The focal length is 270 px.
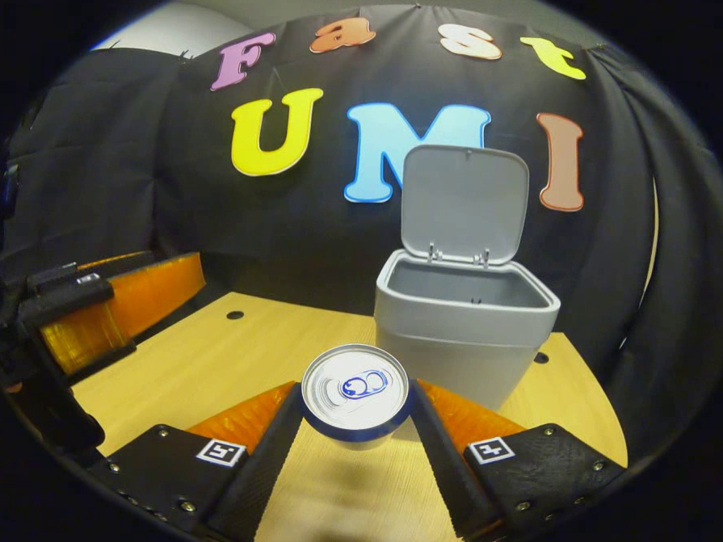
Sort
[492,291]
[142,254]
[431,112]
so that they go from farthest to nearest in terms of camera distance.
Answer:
1. [142,254]
2. [431,112]
3. [492,291]

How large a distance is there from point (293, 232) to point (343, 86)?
49.1 cm

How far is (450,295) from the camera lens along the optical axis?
15.73 inches

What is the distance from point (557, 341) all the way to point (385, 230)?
0.595 meters

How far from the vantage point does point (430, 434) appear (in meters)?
0.091

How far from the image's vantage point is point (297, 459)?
26.0 centimetres

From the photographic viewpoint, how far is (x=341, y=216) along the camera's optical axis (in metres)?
0.625

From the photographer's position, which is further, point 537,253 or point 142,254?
point 142,254

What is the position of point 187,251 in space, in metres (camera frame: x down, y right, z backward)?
(-0.085, -0.643, -0.788)

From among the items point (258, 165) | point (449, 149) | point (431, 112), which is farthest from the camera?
point (258, 165)

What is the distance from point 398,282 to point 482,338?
198 mm

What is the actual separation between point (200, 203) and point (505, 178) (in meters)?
0.853

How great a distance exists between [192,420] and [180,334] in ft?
1.001

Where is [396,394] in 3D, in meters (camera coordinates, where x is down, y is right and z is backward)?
(0.074, 0.019, -0.121)

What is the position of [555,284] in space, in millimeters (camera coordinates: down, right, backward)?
(40, 541, -566)

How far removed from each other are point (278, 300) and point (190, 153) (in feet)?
2.187

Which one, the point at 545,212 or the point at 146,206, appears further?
the point at 146,206

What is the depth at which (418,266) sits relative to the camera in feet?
1.299

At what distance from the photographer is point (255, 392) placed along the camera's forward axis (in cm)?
38.4

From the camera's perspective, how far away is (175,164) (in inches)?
26.20

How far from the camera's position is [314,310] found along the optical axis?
2.332 feet

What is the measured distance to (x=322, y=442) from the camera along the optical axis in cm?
29.9

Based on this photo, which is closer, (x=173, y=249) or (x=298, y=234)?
(x=298, y=234)
